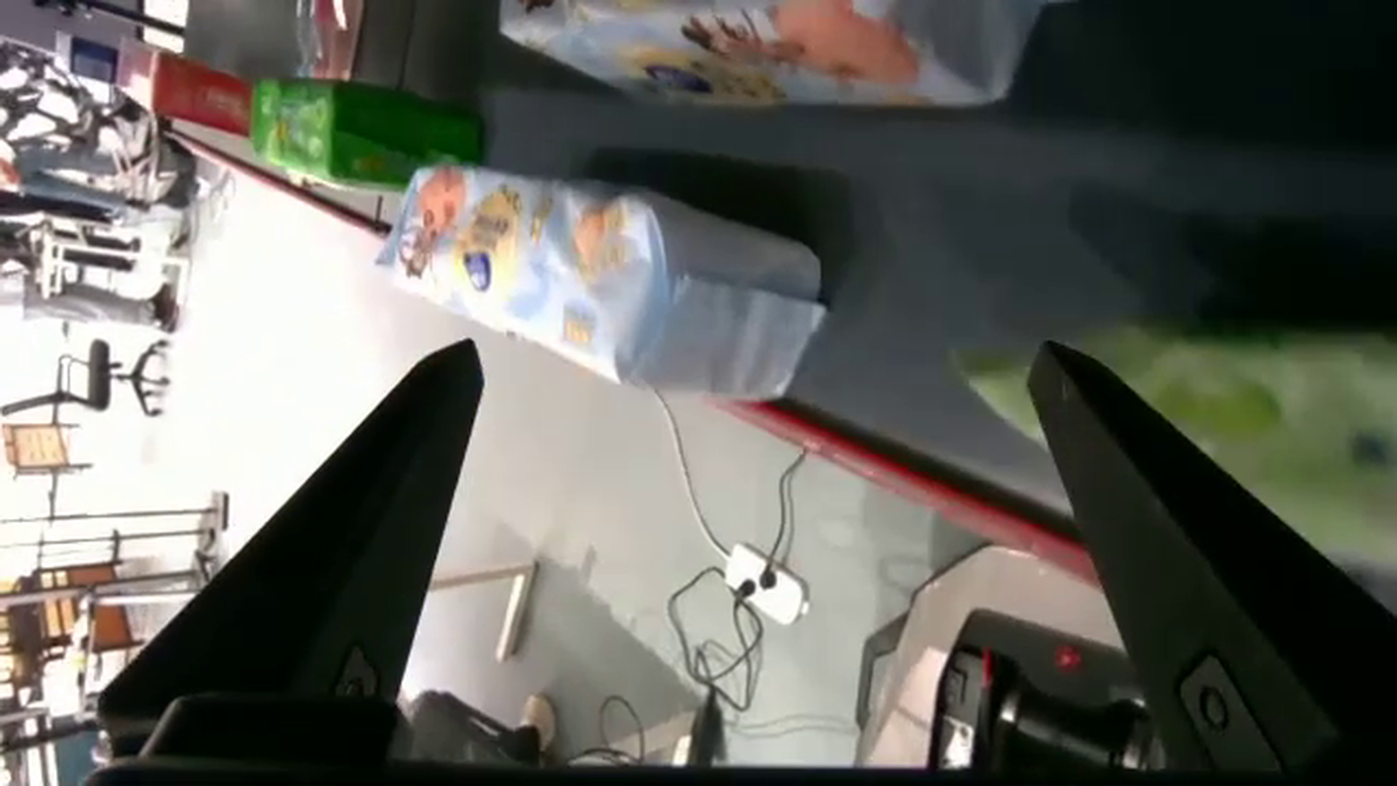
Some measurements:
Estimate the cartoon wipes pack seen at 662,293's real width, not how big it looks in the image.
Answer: I'd estimate 2.7 inches.
